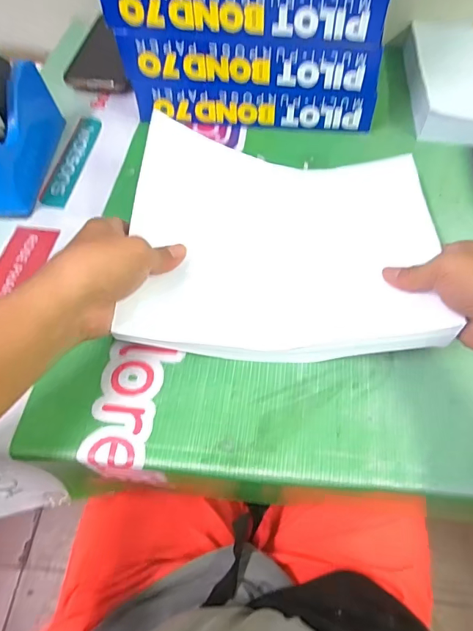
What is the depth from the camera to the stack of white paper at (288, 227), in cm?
37.5
